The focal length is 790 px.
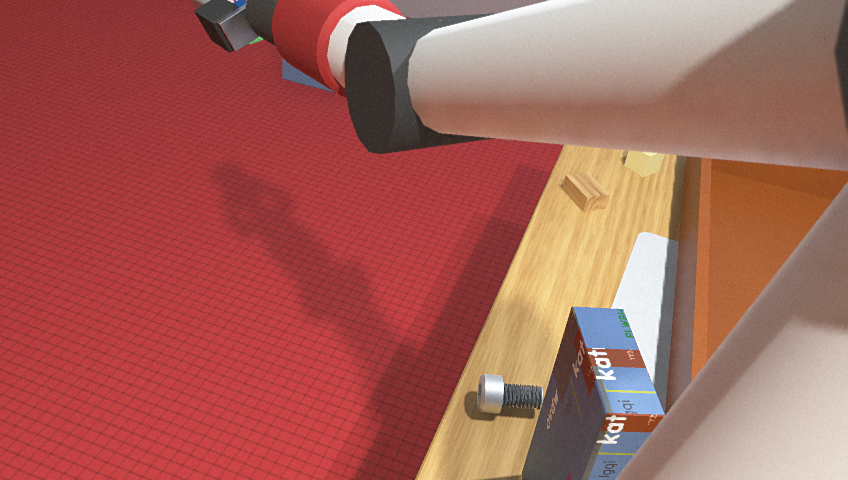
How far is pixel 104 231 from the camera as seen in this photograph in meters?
1.84

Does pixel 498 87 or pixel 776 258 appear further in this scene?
pixel 776 258

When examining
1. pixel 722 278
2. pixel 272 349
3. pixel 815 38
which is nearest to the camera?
pixel 815 38

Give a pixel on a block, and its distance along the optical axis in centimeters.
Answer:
[644,162], 98.7 centimeters

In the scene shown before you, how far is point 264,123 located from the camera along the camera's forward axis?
2.35 metres

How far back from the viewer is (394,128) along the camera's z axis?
1.256 feet

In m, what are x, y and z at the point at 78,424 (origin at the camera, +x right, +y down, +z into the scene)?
(-0.611, 0.326, 1.394)

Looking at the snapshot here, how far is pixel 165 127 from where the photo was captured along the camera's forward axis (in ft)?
7.42

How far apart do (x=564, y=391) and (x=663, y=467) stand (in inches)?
11.92

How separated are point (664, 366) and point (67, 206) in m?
1.62

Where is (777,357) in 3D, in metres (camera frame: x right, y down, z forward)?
(0.074, 0.025, 0.166)

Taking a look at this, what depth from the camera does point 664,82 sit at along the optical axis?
19.5cm

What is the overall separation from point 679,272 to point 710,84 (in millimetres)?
669

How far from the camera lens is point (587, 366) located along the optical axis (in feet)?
1.52

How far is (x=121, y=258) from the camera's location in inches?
69.75

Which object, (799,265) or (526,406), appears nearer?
(799,265)

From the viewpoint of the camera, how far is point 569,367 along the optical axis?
49.9 centimetres
